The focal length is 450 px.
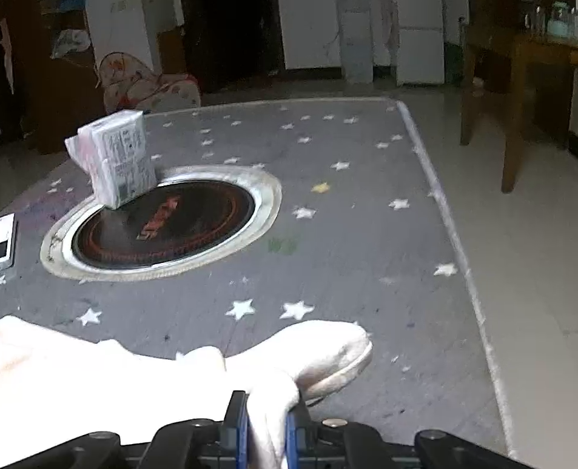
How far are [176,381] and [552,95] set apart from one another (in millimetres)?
3317

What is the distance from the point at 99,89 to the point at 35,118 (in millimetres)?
731

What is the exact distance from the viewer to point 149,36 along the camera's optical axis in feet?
12.851

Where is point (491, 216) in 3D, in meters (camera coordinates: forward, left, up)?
(1.891, -0.911, 0.101)

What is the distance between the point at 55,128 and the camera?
364.1cm

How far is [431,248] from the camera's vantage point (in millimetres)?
440

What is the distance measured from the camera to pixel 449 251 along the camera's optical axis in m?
0.432

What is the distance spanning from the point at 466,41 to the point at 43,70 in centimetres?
335.5

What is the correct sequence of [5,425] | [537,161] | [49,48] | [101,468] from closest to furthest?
1. [101,468]
2. [5,425]
3. [537,161]
4. [49,48]

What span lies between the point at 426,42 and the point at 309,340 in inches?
181.35

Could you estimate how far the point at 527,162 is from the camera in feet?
8.014

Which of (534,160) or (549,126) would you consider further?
(549,126)

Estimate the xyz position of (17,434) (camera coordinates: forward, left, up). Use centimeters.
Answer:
(15.7, 11.9, -8.5)

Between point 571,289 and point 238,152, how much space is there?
4.332 feet

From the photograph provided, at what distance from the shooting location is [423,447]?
0.262ft

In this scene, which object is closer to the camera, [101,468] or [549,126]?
[101,468]

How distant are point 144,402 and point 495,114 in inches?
148.93

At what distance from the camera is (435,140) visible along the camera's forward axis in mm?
2803

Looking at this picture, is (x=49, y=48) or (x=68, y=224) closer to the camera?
(x=68, y=224)

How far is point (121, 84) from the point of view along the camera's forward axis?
13.110 ft

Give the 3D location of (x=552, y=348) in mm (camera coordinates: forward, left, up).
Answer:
(1168, -805, -319)

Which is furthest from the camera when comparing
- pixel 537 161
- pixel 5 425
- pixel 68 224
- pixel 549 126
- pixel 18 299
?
pixel 549 126

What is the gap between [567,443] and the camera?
875mm
